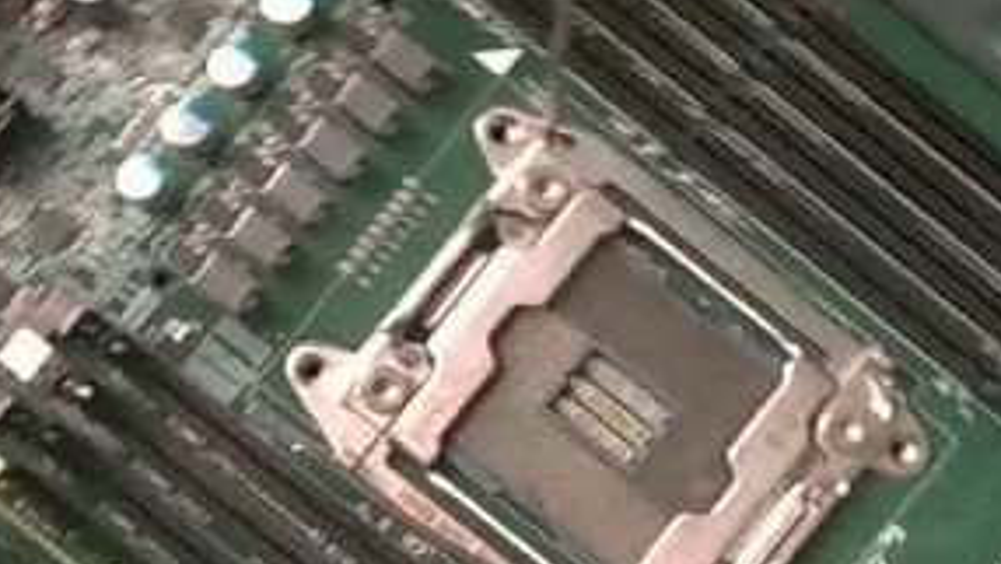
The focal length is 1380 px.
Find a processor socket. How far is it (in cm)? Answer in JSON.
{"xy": [600, 404], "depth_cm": 25.3}
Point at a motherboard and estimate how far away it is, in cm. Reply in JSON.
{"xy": [264, 429], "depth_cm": 25.5}
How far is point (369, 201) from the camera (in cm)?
25.5
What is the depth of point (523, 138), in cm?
25.4
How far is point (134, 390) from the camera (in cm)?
25.5
